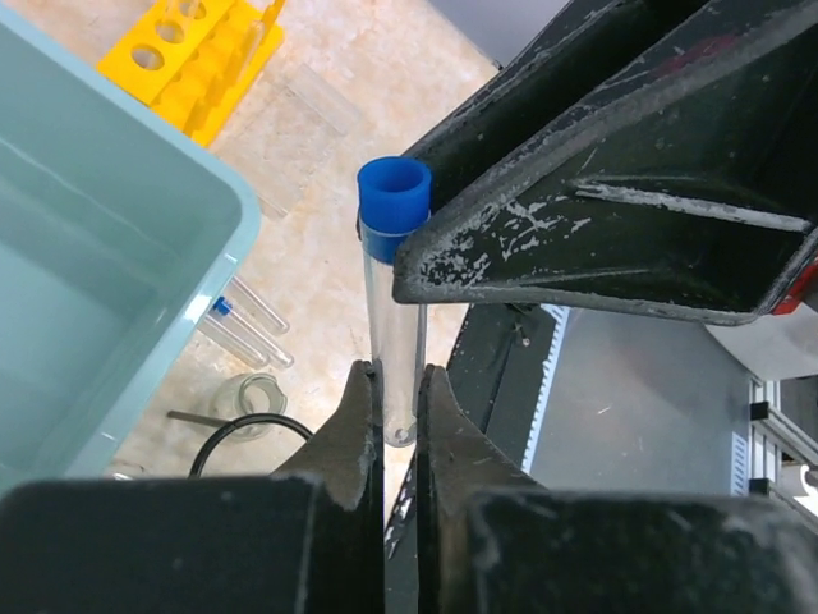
Prompt: If you cut the picture in two and binned the half without the teal bin at [58, 227], which half, right or left, did you bin?
Response: Right

Prompt: Using clock directions with 12 straight ahead, is the teal bin at [58, 227] nearer 9 o'clock or 3 o'clock for someone in front of the camera facing it?
Response: 3 o'clock

